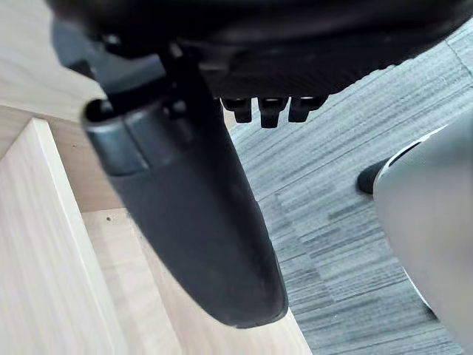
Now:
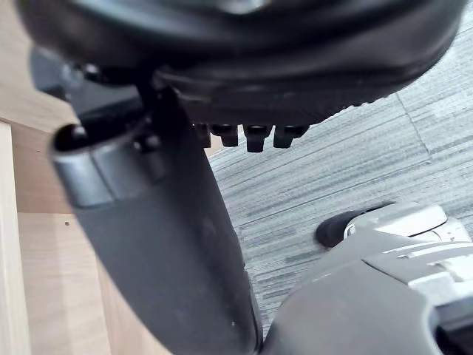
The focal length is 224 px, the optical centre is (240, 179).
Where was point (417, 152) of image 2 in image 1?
[459, 77]
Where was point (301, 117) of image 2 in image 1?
on the gripper
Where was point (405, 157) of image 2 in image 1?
[446, 85]
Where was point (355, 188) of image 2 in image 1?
[394, 129]
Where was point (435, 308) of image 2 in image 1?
out of view
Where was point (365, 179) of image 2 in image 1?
[405, 117]
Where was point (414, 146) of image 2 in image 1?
[454, 71]
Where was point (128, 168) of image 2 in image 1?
moved
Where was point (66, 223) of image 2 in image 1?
[108, 219]
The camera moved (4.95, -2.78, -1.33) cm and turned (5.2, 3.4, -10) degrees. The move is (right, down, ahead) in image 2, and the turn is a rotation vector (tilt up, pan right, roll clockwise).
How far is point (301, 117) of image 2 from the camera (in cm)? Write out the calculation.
In image 1: it moves with the camera, so can't triangulate
Depth by eye: about 7.6 cm
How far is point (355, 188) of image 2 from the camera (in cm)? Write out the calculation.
In image 1: (394, 129)
Lens distortion: small
Without the rotation = (394, 129) rotated by (-5.2, -3.4, 10) degrees = (378, 176)
Parallax in x = 378 - 355 = 23 px
Pixels from centre = 378 - 240 = 138 px
Depth = (focal length * move right - pixels from centre * move ahead) / parallax = (224 * 4.95 - 138 * (-1.33)) / 23 = (1108.8 - (-183.54)) / 23 = 1292.34 / 23 = 56.2 cm
